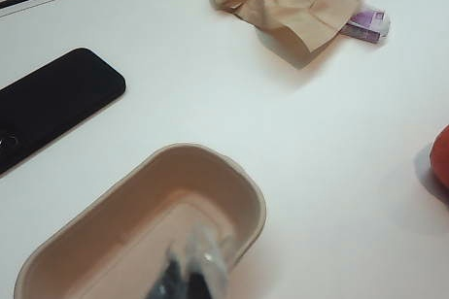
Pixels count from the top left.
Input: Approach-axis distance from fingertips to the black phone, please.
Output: 29.7 cm
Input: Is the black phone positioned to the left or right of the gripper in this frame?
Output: Left
